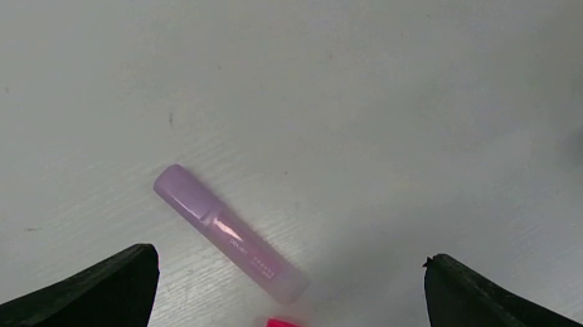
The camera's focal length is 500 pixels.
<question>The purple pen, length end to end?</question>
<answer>0.117 m</answer>
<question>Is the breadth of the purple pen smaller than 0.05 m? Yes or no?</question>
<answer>yes</answer>
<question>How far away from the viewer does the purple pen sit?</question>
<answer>0.317 m</answer>
